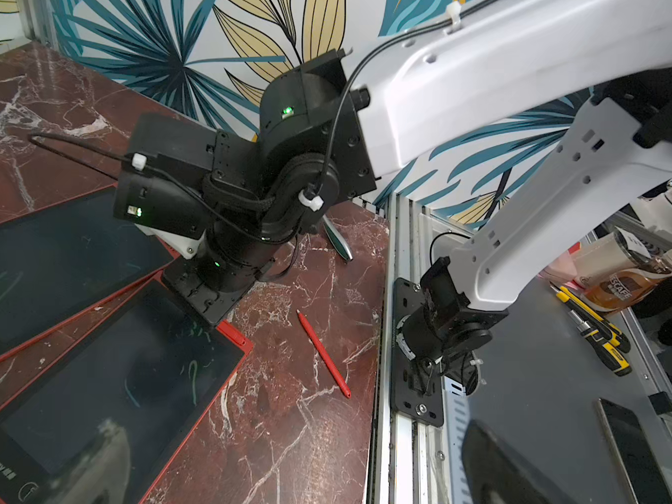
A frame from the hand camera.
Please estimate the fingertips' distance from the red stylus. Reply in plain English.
The red stylus is 34.1cm away.
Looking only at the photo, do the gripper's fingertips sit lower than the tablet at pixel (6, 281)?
Yes.
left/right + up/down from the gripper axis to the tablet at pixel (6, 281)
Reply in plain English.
Aligning the claw with the tablet at pixel (6, 281) in the tool frame takes 29.9cm to the left and 10.3cm down.
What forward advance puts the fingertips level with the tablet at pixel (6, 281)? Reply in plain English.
The tablet at pixel (6, 281) is 23.3cm ahead.
